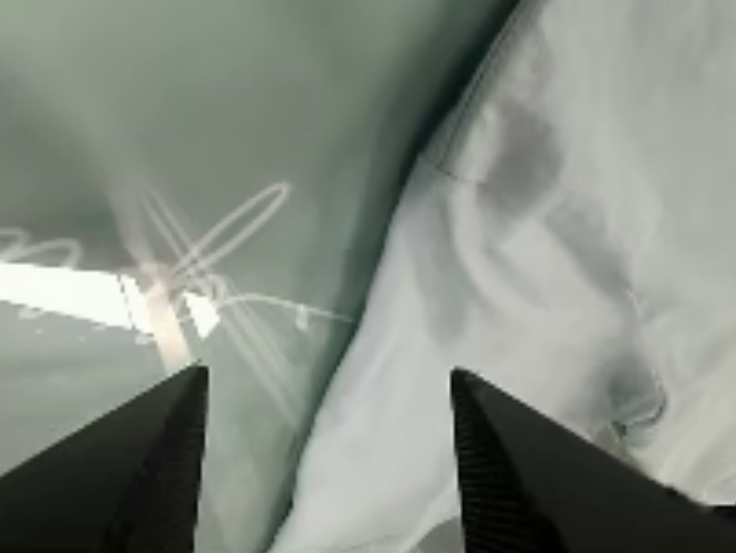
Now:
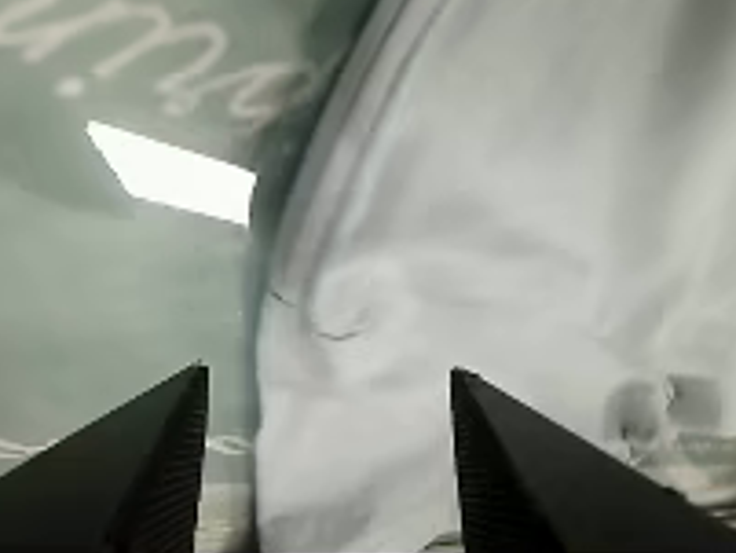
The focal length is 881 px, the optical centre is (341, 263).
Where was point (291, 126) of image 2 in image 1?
moved
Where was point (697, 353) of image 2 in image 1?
hidden
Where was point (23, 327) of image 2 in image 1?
out of view
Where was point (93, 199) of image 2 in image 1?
out of view
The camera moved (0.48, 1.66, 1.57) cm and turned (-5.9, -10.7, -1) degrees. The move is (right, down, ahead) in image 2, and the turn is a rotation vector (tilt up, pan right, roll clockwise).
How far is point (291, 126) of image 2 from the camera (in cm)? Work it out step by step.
Match in image 1: it moved, so can't triangulate
Depth ≈ 17.0 cm
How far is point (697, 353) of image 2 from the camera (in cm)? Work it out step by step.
Match in image 1: hidden, so can't triangulate
Depth ≈ 36.0 cm
